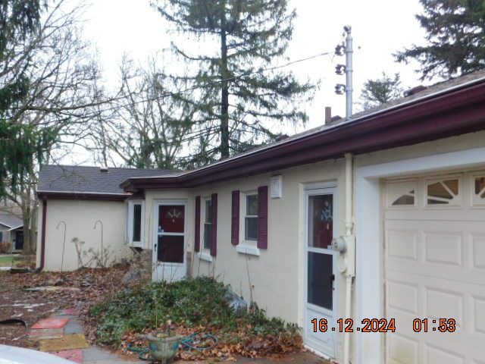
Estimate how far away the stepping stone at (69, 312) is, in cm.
919.5
